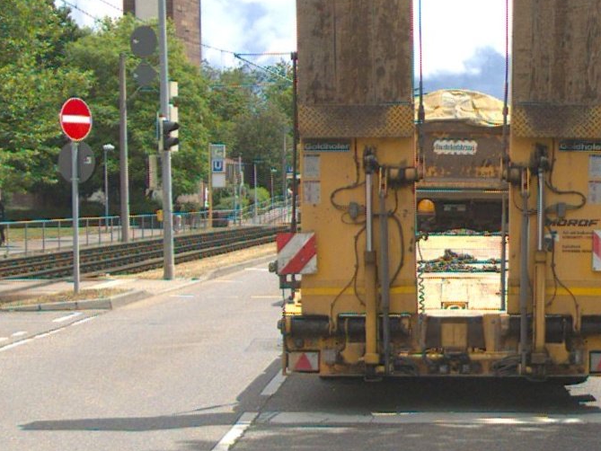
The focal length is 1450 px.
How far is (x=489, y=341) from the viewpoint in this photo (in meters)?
10.4

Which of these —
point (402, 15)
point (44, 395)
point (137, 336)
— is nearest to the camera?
point (402, 15)

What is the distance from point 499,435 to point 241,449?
1.72 meters

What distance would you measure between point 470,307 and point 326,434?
1.61 m

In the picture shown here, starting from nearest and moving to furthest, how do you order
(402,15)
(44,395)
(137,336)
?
1. (402,15)
2. (44,395)
3. (137,336)

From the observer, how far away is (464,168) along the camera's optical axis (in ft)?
69.4

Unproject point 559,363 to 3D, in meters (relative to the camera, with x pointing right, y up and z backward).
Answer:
(1.80, -0.91, -9.98)

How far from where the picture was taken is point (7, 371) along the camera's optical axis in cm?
1348

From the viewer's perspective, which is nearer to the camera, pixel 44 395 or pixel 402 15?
pixel 402 15

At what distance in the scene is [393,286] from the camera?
33.0ft

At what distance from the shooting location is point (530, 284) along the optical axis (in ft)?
33.0

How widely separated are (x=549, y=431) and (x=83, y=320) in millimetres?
10465

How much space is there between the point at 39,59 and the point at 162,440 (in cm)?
4777

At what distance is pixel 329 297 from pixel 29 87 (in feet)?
130

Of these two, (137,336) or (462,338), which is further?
(137,336)

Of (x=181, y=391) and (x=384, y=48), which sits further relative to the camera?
(x=181, y=391)

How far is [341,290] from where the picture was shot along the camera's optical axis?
10.2 meters

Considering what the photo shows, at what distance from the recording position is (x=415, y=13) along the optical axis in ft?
32.6

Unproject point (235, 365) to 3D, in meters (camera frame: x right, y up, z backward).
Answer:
(-0.60, -1.25, -13.79)

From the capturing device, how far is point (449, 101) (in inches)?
843

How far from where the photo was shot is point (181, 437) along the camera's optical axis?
9.56m

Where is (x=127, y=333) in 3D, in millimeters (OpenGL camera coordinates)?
(-2004, -1201, -17305)

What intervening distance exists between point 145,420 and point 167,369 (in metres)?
3.00
